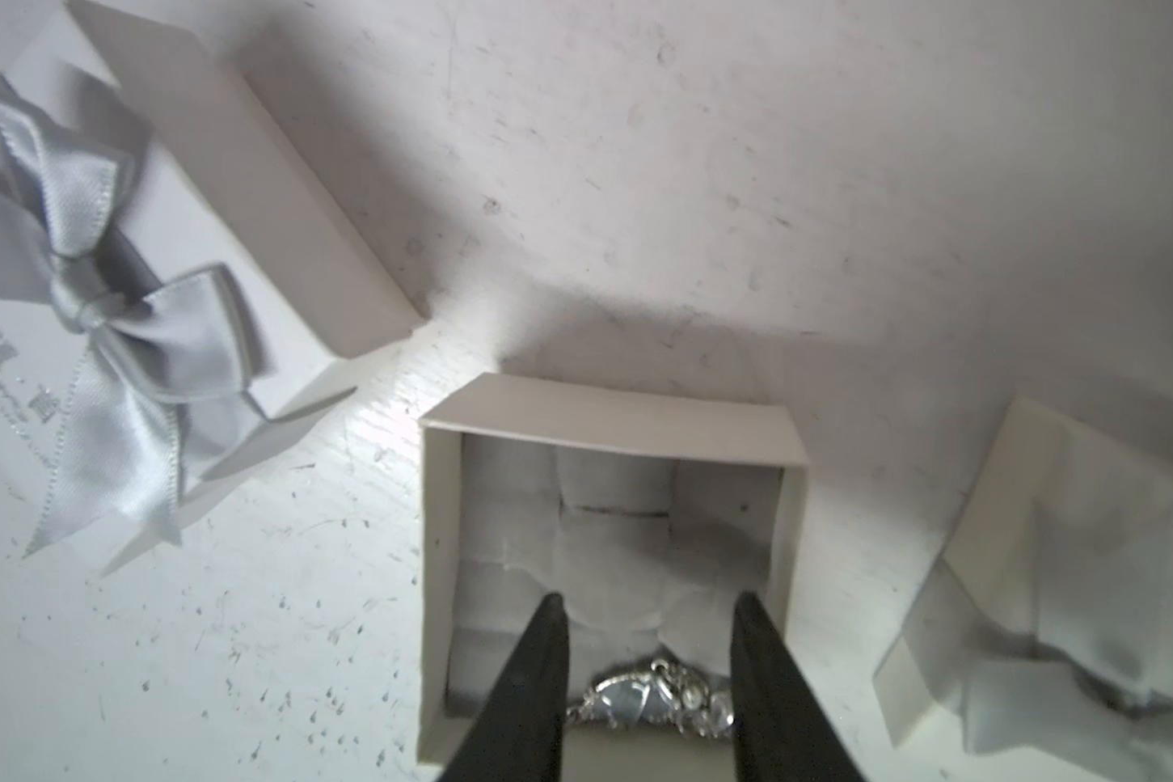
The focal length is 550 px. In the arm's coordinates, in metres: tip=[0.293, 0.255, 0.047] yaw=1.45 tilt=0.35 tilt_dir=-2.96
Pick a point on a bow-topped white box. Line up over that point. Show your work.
Bow-topped white box: at (220, 204)
Going straight down, the gripper lands at: (663, 557)
Gap right in the image ≈ -0.078 m
Gap up in the image ≈ 0.067 m
Image right, in the arm's axes = (cos(yaw), sin(yaw)) = (cos(1.45), sin(1.45)) = (0.121, 0.993)
Image up, in the arm's axes = (-sin(yaw), cos(yaw)) = (-0.993, 0.121)
Move = gap right × image right + gap up × image up = -0.078 × (0.121, 0.993) + 0.067 × (-0.993, 0.121) = (-0.076, -0.069) m
New position = tip + move = (0.293, 0.255) + (-0.076, -0.069) = (0.217, 0.186) m
Length of the move = √((-0.076)² + (-0.069)²) = 0.103 m
Lined up already (within 0.02 m)? 0.103 ≥ 0.02, so no
